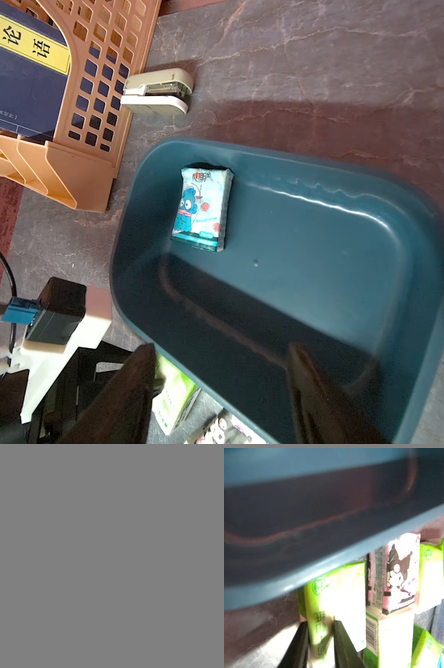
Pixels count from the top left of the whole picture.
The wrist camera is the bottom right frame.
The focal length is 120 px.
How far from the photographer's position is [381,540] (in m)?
0.052

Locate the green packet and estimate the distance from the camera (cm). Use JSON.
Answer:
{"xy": [336, 597], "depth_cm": 9.0}

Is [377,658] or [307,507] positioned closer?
[307,507]

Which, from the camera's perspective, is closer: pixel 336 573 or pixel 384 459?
pixel 336 573

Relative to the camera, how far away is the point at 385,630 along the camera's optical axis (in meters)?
0.122

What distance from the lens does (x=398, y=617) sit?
5.12 inches

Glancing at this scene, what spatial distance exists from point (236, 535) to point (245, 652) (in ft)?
0.264

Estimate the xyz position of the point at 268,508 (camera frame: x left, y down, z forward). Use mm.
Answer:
(47, -33, 84)

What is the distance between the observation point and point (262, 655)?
0.303ft

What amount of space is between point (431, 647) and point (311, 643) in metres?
0.167

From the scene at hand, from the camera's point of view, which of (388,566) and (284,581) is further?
(388,566)

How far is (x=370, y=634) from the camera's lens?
0.130 metres

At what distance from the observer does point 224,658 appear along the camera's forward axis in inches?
3.12

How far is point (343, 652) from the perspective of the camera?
6.6cm

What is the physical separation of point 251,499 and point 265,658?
0.371 ft

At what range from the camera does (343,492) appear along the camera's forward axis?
11.5 cm

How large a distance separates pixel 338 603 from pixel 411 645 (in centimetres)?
11.2

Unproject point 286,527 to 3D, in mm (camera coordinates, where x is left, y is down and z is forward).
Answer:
(37, -22, 91)
